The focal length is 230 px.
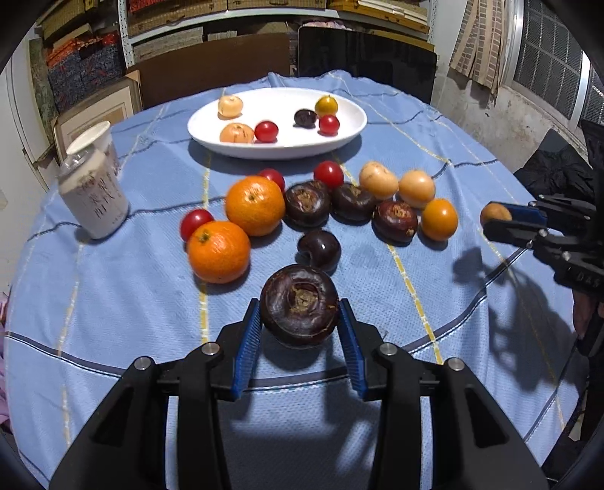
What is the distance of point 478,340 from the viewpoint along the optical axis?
0.127 meters

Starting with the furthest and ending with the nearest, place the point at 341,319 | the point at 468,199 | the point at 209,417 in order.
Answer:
the point at 468,199 > the point at 341,319 > the point at 209,417

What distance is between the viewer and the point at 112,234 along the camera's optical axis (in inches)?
7.48

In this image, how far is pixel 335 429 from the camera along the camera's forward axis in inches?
4.19

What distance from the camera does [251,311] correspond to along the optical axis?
106 mm

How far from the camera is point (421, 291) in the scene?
16.4 centimetres

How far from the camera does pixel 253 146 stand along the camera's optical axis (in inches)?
8.36

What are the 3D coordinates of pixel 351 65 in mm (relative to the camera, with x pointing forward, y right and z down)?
(2016, 612, -2126)

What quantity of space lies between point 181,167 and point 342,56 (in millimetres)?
2940

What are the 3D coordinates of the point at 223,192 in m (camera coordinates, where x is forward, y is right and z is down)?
(0.221, -0.076, -0.056)

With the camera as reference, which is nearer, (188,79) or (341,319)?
(341,319)

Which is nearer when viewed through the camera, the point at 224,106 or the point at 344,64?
the point at 224,106

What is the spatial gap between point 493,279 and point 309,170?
0.755 ft

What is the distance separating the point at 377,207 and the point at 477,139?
5.238 feet

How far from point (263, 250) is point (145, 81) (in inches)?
51.17

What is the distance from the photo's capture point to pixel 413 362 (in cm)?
6.8

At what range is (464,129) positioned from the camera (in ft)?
3.769

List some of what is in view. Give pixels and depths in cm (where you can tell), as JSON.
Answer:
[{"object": "printed paper cup", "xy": [94, 199]}, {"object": "dark purple mangosteen", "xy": [299, 303], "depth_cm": 10.8}, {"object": "blue cloth", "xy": [113, 301], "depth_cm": 14.7}, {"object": "white oval plate", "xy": [350, 127]}, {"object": "orange fruit", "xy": [438, 219], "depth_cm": 17.6}]
